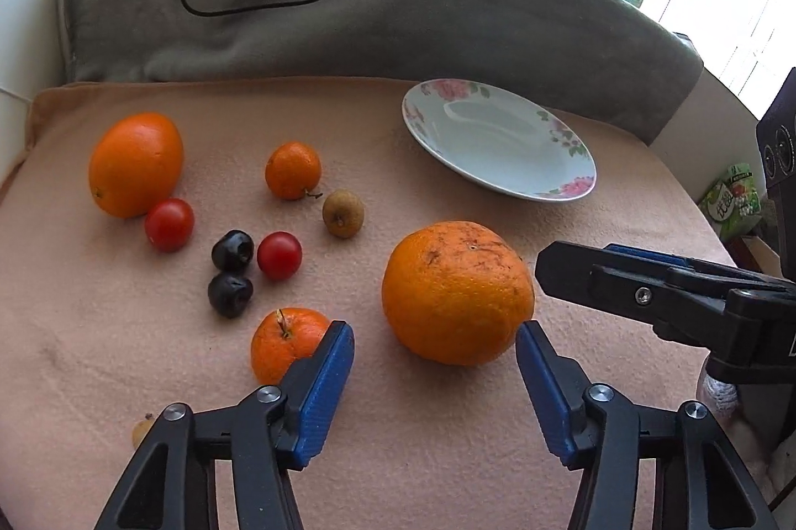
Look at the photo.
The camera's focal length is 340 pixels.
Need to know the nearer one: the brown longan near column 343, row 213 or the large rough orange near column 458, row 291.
large rough orange
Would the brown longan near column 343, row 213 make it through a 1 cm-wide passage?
no
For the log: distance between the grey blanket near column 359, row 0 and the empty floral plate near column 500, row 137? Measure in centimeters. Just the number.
18.5
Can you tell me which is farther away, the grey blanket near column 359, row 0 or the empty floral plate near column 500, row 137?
empty floral plate
